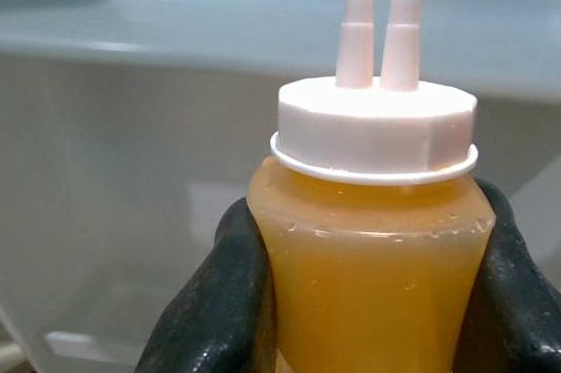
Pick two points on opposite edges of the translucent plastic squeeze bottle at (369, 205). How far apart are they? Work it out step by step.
Real size ≈ 3.8 cm
Edges: (256, 219), (482, 193)
Apparent size = sqrt((482 - 256)^2 + (219 - 193)^2) = 227 px
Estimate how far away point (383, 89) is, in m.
0.07
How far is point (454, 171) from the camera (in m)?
0.07
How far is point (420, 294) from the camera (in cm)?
6.3
